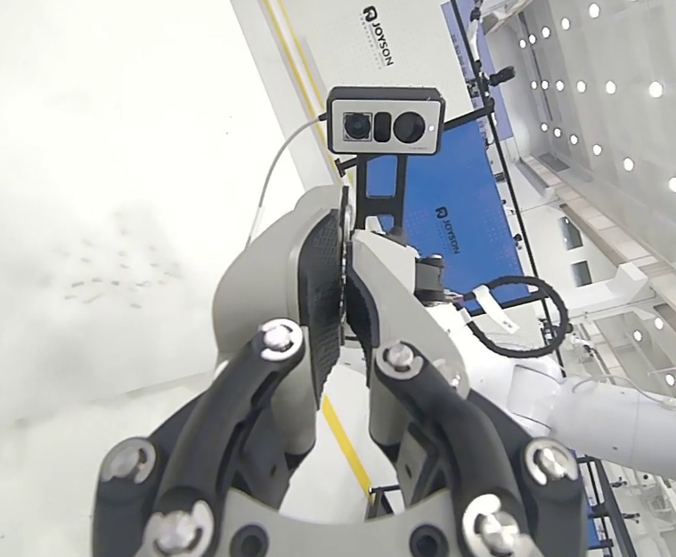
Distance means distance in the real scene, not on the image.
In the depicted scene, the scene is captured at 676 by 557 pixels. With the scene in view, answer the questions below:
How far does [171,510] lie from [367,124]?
21.5 centimetres

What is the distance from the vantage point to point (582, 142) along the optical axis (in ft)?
21.931

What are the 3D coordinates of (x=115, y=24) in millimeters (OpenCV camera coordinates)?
(-199, -225, 361)

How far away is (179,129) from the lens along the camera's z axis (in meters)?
0.418

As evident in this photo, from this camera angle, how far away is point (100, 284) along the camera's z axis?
0.291m

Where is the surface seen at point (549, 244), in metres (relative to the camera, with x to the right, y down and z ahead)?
(3.249, -0.521, 6.389)

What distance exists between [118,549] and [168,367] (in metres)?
0.290

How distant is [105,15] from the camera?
351 mm

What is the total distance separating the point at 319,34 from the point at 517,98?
5103mm

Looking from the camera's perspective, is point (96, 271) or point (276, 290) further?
point (96, 271)

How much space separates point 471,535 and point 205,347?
35.2 centimetres

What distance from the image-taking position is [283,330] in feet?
0.303

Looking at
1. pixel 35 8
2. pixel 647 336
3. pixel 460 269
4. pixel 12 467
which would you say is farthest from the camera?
pixel 647 336

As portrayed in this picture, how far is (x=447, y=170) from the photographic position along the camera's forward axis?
9.957 feet

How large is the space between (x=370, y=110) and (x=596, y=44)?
7.512 metres

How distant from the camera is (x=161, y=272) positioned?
1.152 ft

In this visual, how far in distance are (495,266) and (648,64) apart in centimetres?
420.5

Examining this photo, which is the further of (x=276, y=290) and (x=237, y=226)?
(x=237, y=226)

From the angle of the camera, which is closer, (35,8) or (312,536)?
(312,536)

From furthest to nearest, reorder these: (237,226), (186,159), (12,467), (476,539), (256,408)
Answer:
(237,226) → (186,159) → (12,467) → (256,408) → (476,539)

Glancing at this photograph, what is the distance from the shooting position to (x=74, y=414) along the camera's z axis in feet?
0.848

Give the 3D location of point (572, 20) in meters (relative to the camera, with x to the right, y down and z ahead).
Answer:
(3.581, -3.930, 6.040)

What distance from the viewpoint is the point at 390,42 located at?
8.987 feet
